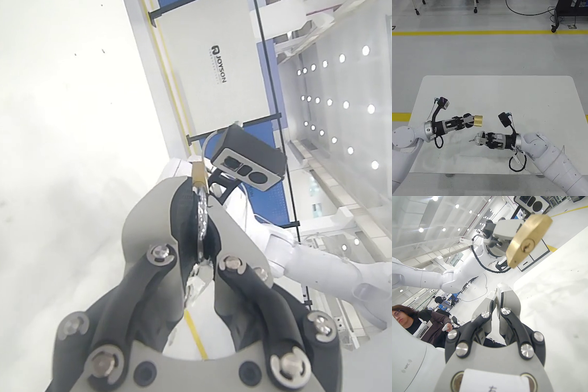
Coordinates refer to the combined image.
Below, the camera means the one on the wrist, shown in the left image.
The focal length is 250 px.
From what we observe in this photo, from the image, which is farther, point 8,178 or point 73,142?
point 73,142

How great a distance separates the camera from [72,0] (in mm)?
418

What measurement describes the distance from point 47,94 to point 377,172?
7.411 meters

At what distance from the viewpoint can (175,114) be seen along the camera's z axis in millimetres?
3188

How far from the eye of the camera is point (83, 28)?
438 mm

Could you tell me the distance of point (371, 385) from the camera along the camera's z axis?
0.339 meters

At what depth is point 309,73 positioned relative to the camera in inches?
307.41

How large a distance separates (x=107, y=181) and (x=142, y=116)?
260mm

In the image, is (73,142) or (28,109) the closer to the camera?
(28,109)

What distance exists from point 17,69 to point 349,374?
63.8 centimetres

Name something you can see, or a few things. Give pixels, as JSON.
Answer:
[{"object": "padlock", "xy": [196, 176]}]

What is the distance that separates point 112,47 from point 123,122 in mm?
164

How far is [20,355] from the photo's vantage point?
234 mm

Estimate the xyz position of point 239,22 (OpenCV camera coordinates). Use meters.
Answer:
(0.450, -1.808, 2.586)

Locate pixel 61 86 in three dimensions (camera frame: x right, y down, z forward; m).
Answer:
(-0.194, -0.157, 0.362)

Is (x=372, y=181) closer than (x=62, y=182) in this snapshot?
No

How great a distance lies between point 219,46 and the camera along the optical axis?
8.919 feet

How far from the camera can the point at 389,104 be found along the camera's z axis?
17.619 ft
